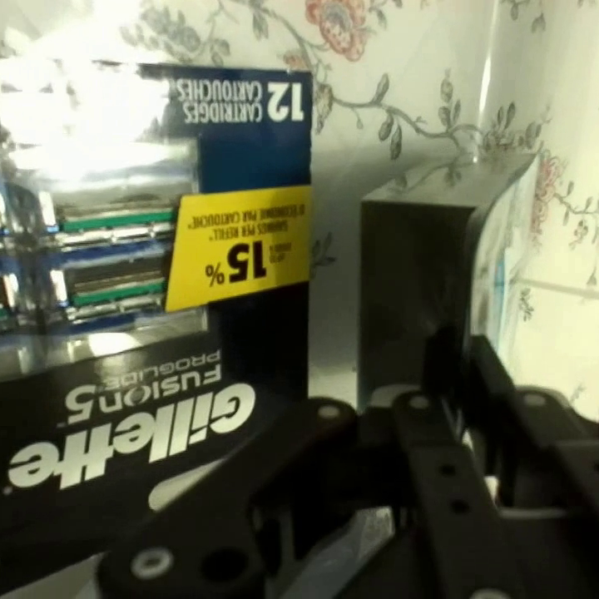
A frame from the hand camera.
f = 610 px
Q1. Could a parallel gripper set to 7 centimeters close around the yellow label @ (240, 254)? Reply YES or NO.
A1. YES

